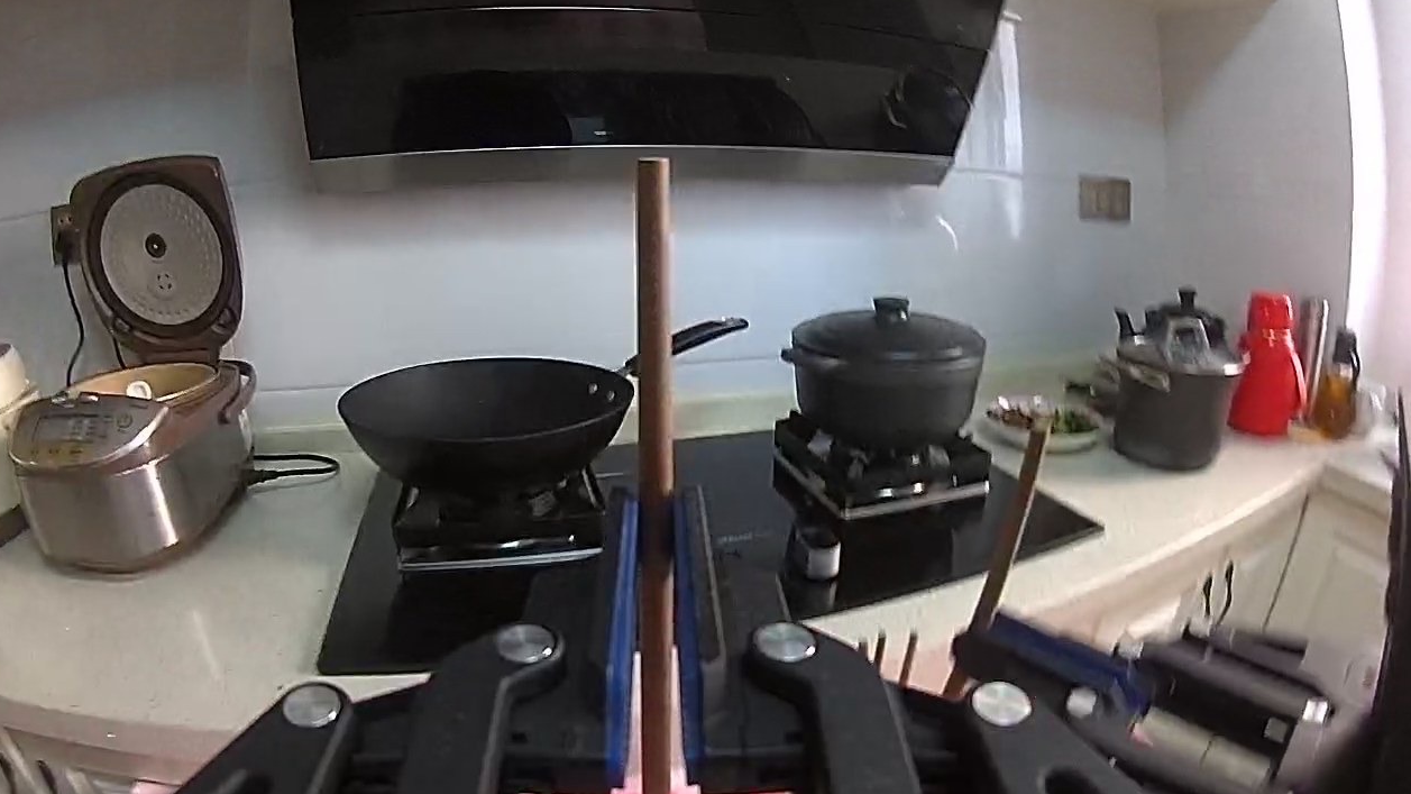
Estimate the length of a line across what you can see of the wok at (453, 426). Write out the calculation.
Real span ≈ 25.9 cm
Opposite edges: (346, 426), (619, 426)
Span in pixels = 619 − 346 = 273 px
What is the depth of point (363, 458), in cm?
91.1
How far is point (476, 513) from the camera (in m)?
0.657
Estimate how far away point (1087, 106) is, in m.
1.156
